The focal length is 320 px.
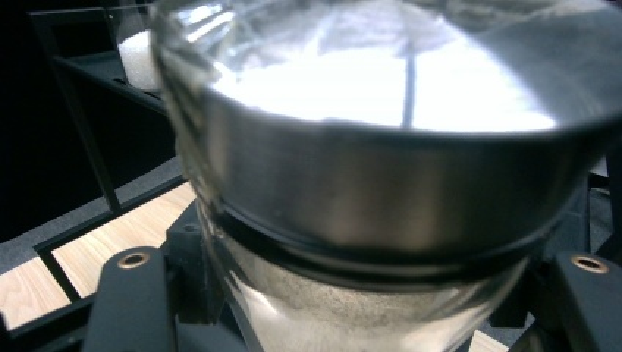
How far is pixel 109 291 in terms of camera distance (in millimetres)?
58

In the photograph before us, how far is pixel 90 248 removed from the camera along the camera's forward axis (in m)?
0.478

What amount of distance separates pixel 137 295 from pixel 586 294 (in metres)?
0.081

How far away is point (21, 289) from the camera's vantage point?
417 mm

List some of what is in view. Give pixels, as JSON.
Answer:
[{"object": "held jar", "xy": [382, 147]}]

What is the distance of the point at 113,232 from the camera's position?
506 mm

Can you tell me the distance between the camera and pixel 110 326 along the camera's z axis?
0.051 m

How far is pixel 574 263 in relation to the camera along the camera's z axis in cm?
6.4

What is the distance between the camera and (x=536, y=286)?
0.227 ft

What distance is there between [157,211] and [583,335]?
59.0 centimetres

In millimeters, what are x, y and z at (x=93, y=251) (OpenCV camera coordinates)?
(-325, 113, 473)

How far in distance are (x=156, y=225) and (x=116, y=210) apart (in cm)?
17.5

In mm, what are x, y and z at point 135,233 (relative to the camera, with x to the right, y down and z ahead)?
(-279, 93, 506)

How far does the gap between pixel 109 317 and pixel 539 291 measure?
0.084 m

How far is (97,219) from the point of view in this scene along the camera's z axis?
1.133 feet
